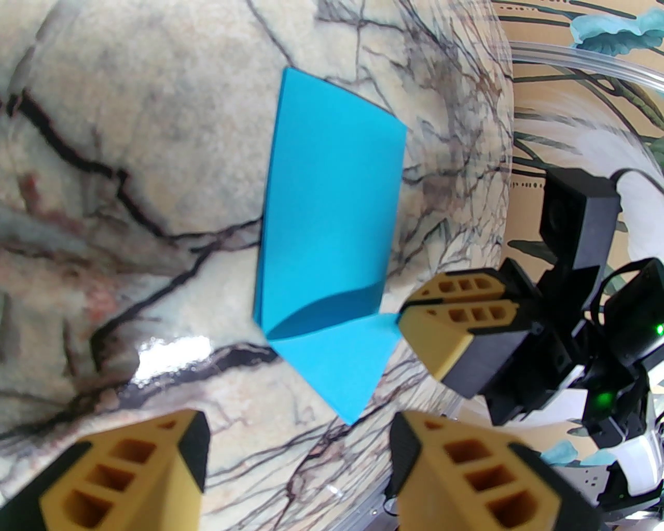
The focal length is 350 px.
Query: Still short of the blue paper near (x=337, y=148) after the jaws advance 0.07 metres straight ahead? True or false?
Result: True.
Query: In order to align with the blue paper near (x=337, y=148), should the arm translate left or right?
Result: right
